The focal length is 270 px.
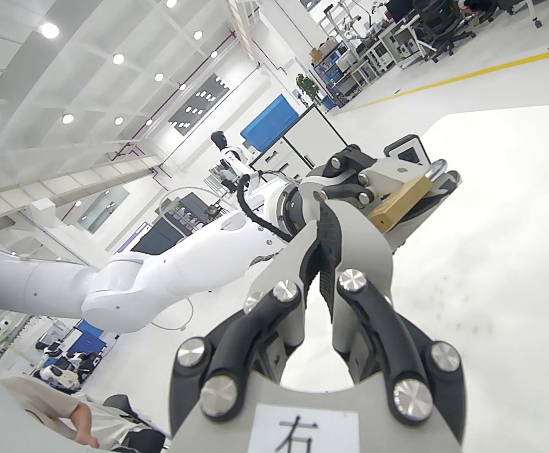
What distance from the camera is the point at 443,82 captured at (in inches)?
117.35

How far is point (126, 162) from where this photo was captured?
6.78 meters

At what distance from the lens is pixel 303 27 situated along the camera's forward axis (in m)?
5.01

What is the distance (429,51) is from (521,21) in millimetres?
2051

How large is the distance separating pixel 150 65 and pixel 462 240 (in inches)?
261.58

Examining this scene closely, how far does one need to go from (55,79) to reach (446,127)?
17.658 ft

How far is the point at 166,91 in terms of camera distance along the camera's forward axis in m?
6.46

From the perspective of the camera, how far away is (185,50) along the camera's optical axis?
18.727ft

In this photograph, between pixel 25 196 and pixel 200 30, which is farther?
pixel 200 30

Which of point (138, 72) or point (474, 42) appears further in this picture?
point (138, 72)

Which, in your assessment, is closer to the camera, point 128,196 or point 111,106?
point 111,106

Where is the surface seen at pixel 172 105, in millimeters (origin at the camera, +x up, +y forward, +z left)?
(3084, 6641, 2552)

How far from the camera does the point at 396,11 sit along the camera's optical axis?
400.3 centimetres

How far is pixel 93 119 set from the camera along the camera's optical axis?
17.676 ft

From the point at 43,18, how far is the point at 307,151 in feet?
11.42

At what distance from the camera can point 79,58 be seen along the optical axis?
393.0cm

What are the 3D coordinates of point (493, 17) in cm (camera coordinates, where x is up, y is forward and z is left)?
(333.8, 336.7, -346.8)

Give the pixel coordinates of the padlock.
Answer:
(400,202)
